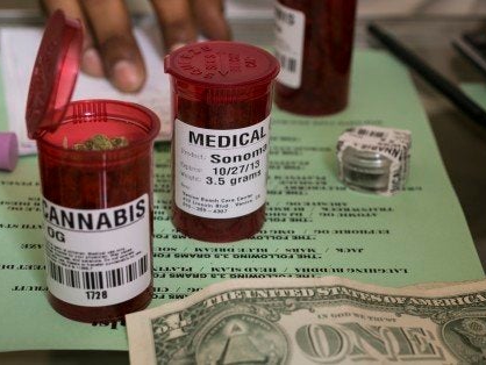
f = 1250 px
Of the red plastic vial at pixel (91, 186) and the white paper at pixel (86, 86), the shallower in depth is the red plastic vial.
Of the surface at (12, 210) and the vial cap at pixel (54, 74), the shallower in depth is the vial cap at pixel (54, 74).
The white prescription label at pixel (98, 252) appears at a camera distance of 0.426 m.
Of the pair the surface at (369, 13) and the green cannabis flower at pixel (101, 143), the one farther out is the surface at (369, 13).
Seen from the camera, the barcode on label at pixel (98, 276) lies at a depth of 0.431 m.
